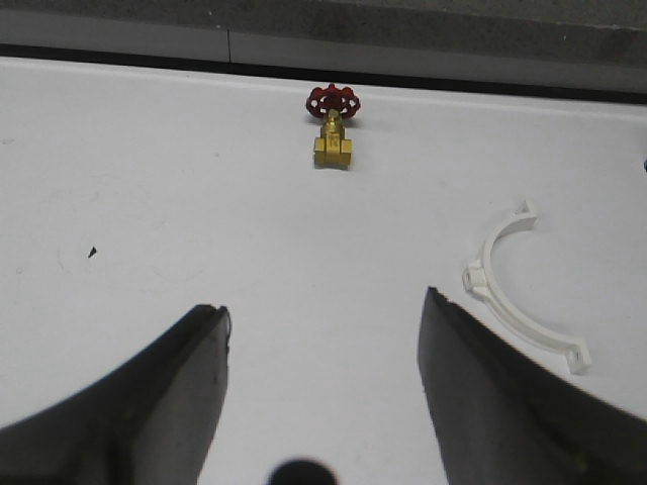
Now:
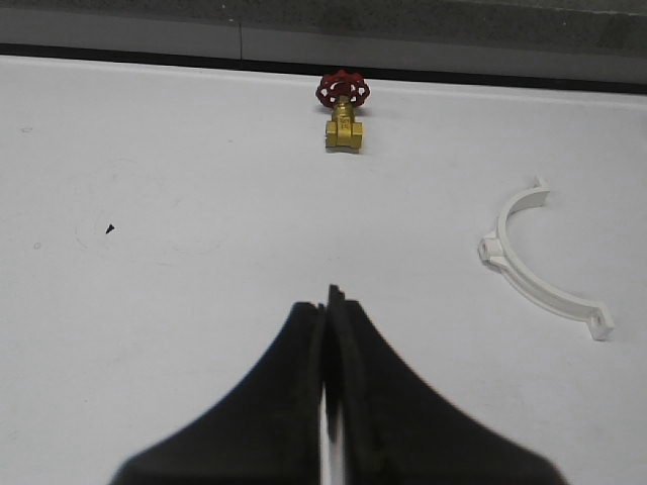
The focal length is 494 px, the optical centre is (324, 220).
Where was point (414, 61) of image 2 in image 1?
[409, 68]
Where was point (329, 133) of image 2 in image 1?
[317, 150]
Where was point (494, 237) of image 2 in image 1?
[479, 267]
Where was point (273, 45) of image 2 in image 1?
[263, 50]
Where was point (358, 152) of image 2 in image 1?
[347, 168]
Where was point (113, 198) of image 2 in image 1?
[97, 218]
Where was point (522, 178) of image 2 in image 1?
[511, 199]
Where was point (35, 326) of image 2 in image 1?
[18, 358]
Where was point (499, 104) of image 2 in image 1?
[494, 115]
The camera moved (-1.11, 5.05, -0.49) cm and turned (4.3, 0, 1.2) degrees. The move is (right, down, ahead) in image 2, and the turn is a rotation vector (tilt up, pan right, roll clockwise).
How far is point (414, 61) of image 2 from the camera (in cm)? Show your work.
Match in image 1: (409, 68)
Lens distortion: small
Corrected for the turn = (409, 68) rotated by (-4.3, 0, -1.2) degrees = (405, 106)
Parallax in y = 106 - 61 = 45 px
Pixels from centre = 106 - 220 = -114 px
Depth = (focal length · move down - pixels from centre · move ahead) / parallax = (494 · 5.05 - (-114) · (-0.49)) / 45 = (2494.7 - 55.86) / 45 = 2438.84 / 45 = 54.2 cm
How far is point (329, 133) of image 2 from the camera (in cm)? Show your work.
Match in image 1: (317, 150)
Lens distortion: small
Corrected for the turn = (317, 150) rotated by (-4.3, 0, -1.2) degrees = (316, 188)
Parallax in y = 188 - 133 = 55 px
Pixels from centre = 188 - 220 = -32 px
Depth = (focal length · move down - pixels from centre · move ahead) / parallax = (494 · 5.05 - (-32) · (-0.49)) / 55 = (2494.7 - 15.68) / 55 = 2479.02 / 55 = 45.1 cm
